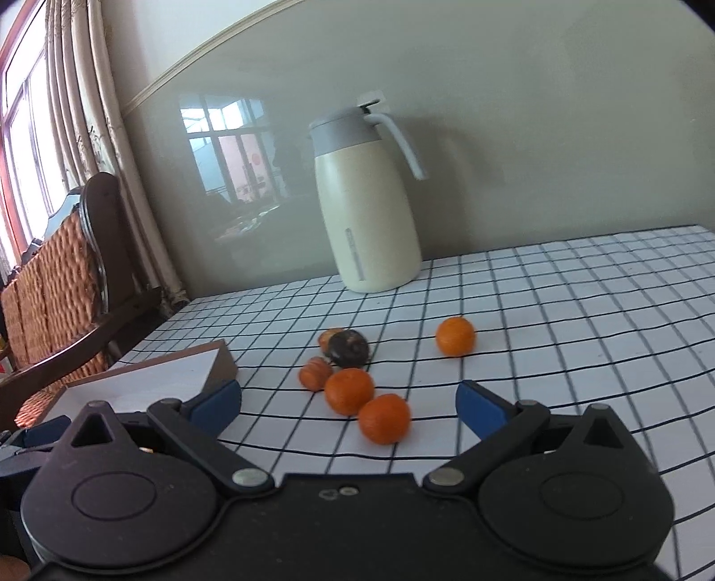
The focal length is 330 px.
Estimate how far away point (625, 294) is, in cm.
28.8
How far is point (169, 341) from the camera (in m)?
0.553
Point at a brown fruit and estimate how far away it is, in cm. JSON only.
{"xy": [313, 374], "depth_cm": 31.3}
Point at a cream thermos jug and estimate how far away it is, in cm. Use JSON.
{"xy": [361, 190], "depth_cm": 43.4}
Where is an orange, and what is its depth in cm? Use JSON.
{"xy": [383, 418], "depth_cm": 22.3}
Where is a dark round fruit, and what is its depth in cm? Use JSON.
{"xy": [348, 350], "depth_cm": 32.6}
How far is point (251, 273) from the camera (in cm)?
71.5
